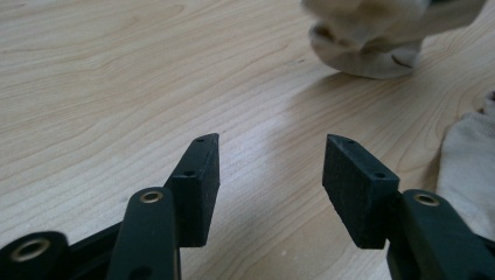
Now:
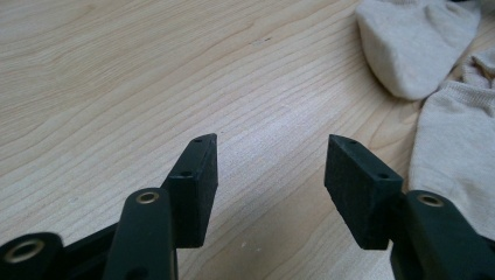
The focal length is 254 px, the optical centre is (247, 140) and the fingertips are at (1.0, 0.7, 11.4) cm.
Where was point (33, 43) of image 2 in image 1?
[83, 49]
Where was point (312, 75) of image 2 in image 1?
[343, 98]
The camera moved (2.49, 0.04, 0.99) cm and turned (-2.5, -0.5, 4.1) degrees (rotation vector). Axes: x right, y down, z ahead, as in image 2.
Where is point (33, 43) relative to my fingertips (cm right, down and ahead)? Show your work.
Same point in image 1: (83, 49)
Lens distortion: small
Corrected for the turn = (83, 49) rotated by (2.5, 0.5, -4.1) degrees = (77, 49)
Parallax in x = 77 - 33 = 44 px
Pixels from centre = 77 - 247 = -170 px
Depth = (focal length * move right - pixels from centre * move ahead) / parallax = (254 * 2.49 - (-170) * 0.99) / 44 = (632.46 - (-168.3)) / 44 = 800.76 / 44 = 18.2 cm
Right of the camera ≈ -15.5 cm
Down from the camera ≈ -7.0 cm
Offset = (right, down, depth) - fingertips = (-15.5, -7.0, 18.2) - (1.0, 0.7, 11.4) = (-16.5, -7.7, 6.8) cm
Between the fingers? no
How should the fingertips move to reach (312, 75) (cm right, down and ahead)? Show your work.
Same point in image 1: (343, 98)
Lens distortion: small
Corrected for the turn = (343, 98) rotated by (2.5, 0.5, -4.1) degrees = (343, 79)
Parallax in x = 343 - 312 = 31 px
Pixels from centre = 343 - 247 = 96 px
Depth = (focal length * move right - pixels from centre * move ahead) / parallax = (254 * 2.49 - 96 * 0.99) / 31 = (632.46 - 95.04) / 31 = 537.42 / 31 = 17.3 cm
Right of the camera = (x - centre x) * depth / focal length = (312 - 247) * 17.3 / 254 = 4.4 cm
Down from the camera = (y - centre y) * depth / focal length = (75 - 140) * 17.3 / 254 = -4.4 cm
Offset = (right, down, depth) - fingertips = (4.4, -4.4, 17.3) - (1.0, 0.7, 11.4) = (3.4, -5.1, 5.9) cm
Between the fingers? no
